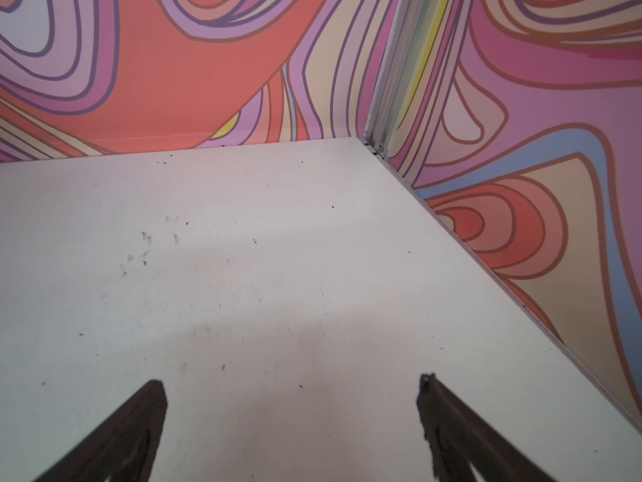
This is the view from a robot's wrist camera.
(1) how far apart the surface at (548,307) and the surface at (586,360)
Answer in centimetres. Digits only.
Solution: 4.7
(2) depth of the surface at (506,193)
Answer in centimetres. Digits only.
Solution: 32.0
(3) Please report the distance between the lens and the surface at (548,307). Answer in centimetres. Digits only.
Solution: 29.9
(4) Okay, the surface at (549,239) versus the surface at (327,362): which one's closer to the camera?
Solution: surface at (327,362)
(5) closest to cam between the surface at (382,398) and the surface at (586,360)?
Solution: surface at (382,398)
(6) Range to the surface at (313,86)? Answer in centimetres. Digits only.
Solution: 40.2
(7) Now find how far the surface at (549,239) is from the surface at (382,398). Answer in centimetres. Digits only.
Solution: 22.9
(8) Report the point-to-point distance between the surface at (313,86) and the surface at (327,362). Answer in centimetres. Digits only.
Solution: 36.3
